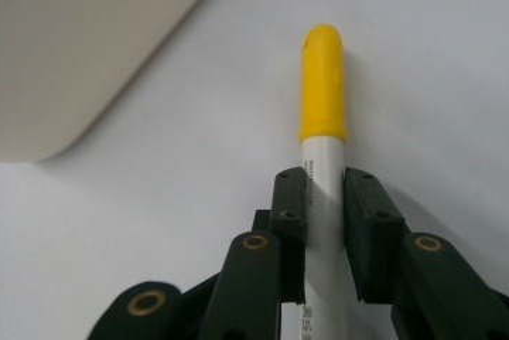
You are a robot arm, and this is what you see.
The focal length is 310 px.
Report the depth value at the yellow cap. Approx. 10 centimetres
